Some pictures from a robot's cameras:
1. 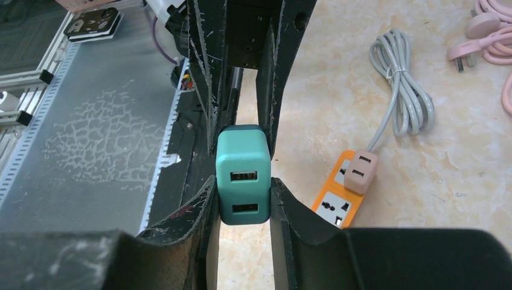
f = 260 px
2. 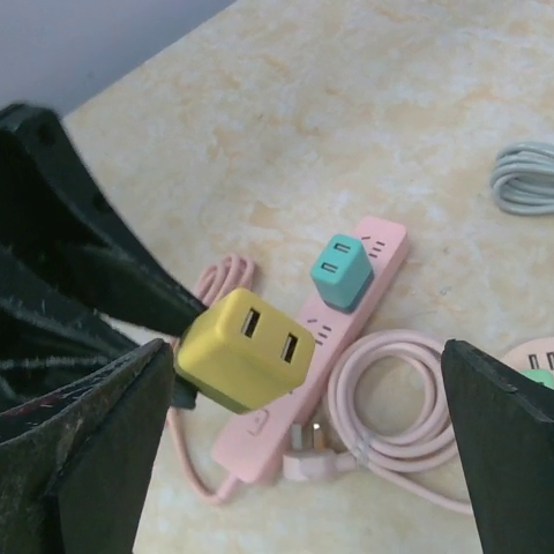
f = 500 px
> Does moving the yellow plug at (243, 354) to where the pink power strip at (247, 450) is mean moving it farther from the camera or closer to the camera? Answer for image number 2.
Farther.
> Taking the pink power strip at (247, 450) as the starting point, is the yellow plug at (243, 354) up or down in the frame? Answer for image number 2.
Up.
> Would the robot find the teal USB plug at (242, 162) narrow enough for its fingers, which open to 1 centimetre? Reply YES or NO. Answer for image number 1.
NO.
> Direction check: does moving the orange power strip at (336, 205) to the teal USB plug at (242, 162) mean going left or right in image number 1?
Left.
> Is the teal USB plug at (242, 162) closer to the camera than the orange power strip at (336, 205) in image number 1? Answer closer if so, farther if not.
Closer.
